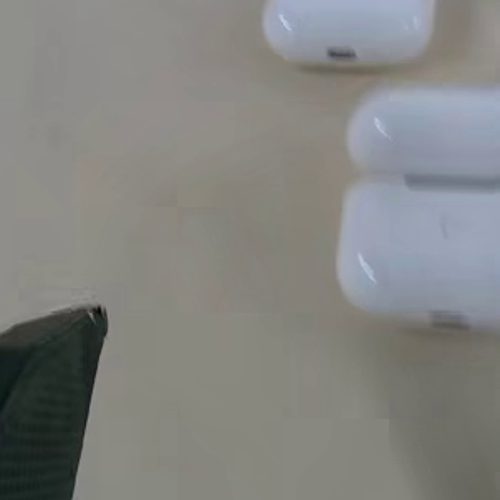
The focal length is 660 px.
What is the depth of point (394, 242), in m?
0.136
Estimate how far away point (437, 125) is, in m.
0.145
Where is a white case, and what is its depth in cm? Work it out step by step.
Location: (333, 14)
Edges: (265, 13), (432, 13)
Size in the image = 432 − 265 = 167 px
Real size ≈ 4.7 cm
Distance from the camera = focal length × real size ÷ size in the image = 660 × 4.7 ÷ 167 = 18.6 cm
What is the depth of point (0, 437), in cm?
6.4
